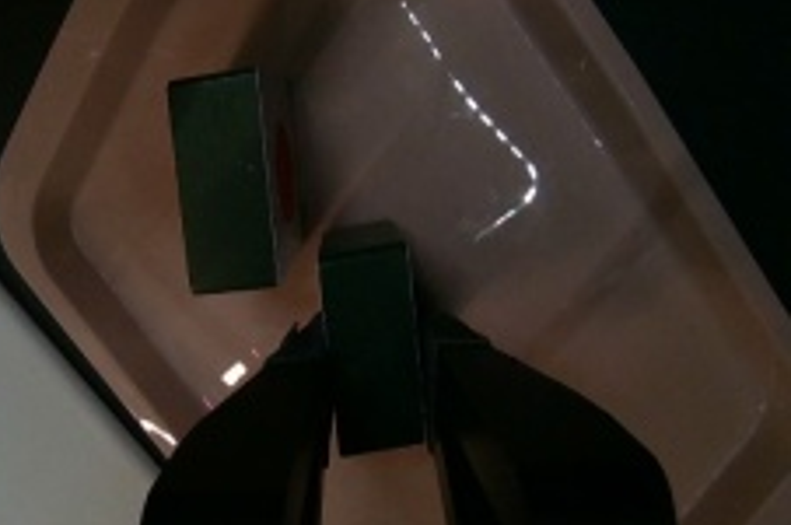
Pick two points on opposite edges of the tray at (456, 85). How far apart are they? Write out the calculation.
True size ≈ 19.8 cm
Edges: (52, 54), (762, 280)
Size in the image = √((762 - 52)² + (280 - 54)²) = 745 px
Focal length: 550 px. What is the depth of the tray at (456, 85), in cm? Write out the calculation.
Distance from the camera = focal length · true size / size in the image = 550 · 19.8 / 745 = 14.6 cm
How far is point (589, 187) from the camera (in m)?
0.15
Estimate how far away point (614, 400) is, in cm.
16.3
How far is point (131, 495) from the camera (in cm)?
17.7
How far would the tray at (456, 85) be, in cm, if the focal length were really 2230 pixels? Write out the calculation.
Distance from the camera = focal length · true size / size in the image = 2230 · 19.8 / 745 = 59.3 cm
